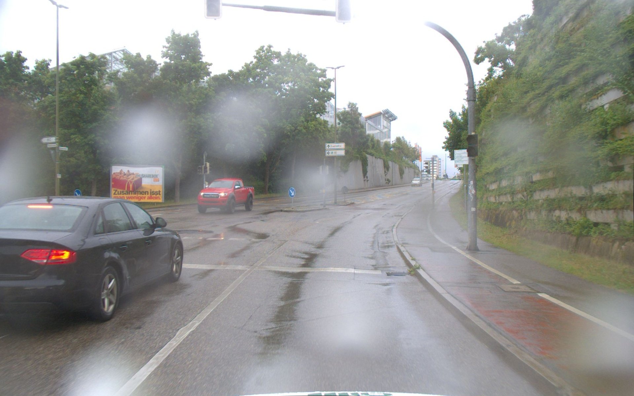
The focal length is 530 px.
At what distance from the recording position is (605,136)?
12288 mm

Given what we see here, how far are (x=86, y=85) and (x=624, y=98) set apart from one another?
34.4 metres

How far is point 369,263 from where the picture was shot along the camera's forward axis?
12.1m

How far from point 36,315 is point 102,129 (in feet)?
114

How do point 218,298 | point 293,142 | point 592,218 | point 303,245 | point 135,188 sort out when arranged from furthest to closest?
point 293,142 > point 135,188 > point 303,245 > point 592,218 > point 218,298

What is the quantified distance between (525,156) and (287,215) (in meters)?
15.3

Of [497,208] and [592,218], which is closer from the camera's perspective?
[592,218]

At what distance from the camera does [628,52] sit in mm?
12029

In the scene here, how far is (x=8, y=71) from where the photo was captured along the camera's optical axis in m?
37.3

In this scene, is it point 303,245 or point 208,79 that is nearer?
point 303,245

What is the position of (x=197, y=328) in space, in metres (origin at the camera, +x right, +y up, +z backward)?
(-1.42, -1.46, -6.08)

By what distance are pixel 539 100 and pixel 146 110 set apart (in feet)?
96.0

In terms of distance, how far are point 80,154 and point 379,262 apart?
30.8m

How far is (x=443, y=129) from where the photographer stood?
6851 centimetres

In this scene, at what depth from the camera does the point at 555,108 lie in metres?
17.0

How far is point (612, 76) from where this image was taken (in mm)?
12699

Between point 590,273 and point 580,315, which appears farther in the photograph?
point 590,273

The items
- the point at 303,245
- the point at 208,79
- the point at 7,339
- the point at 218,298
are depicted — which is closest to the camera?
the point at 7,339

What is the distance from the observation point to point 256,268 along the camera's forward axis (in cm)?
1090

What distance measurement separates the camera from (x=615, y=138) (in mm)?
11882

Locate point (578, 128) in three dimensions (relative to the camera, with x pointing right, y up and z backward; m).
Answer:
(6.48, 1.60, -13.47)

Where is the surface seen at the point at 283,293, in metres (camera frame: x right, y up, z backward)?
(-0.59, -1.45, -8.26)

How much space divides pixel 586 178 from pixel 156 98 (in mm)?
33559
